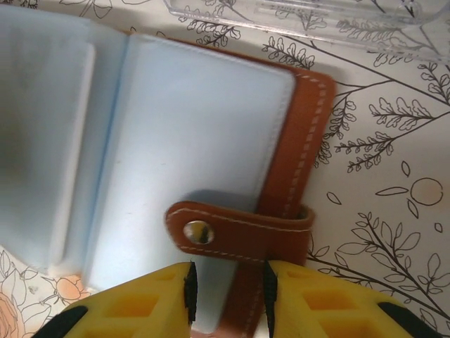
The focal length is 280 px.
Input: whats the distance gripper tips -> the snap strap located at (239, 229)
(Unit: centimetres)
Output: ~1.9 centimetres
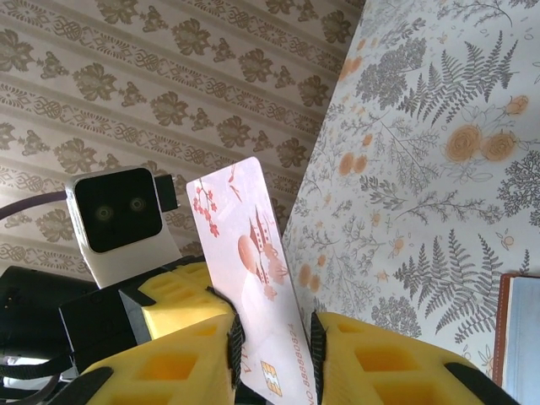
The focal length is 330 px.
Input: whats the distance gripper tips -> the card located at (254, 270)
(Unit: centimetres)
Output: ~2.0 centimetres
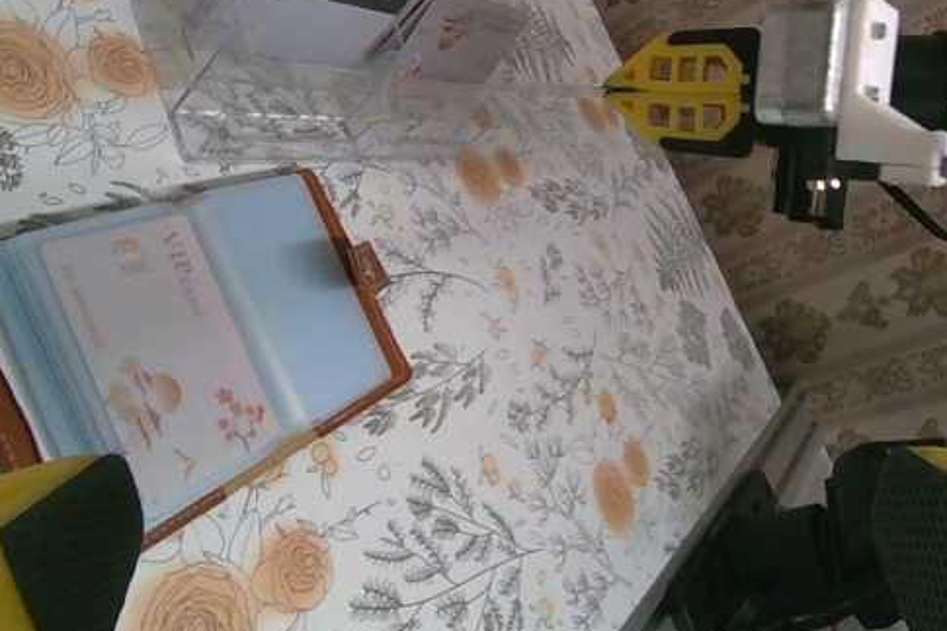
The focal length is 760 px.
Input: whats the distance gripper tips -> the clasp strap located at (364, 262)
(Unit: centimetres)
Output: ~23.5 centimetres
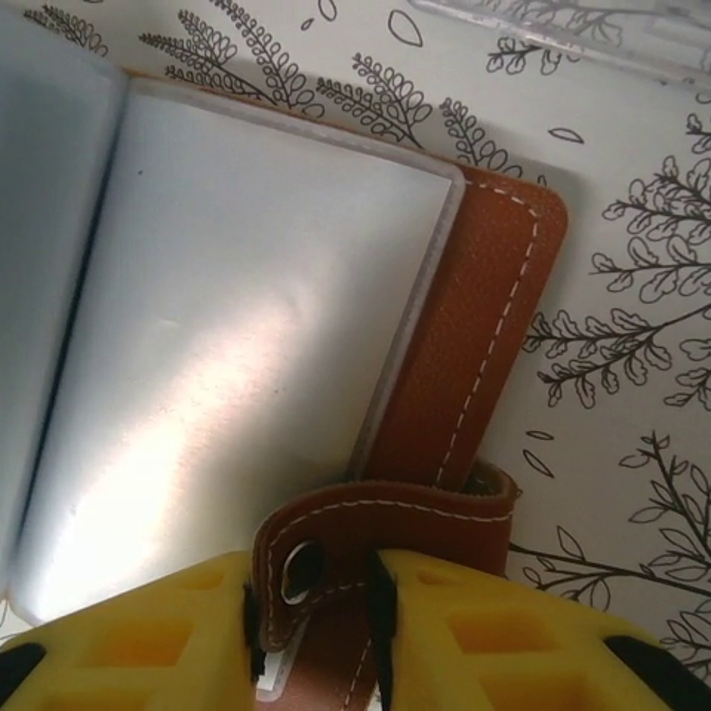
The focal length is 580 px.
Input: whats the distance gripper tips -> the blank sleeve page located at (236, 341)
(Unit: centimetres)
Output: ~4.1 centimetres
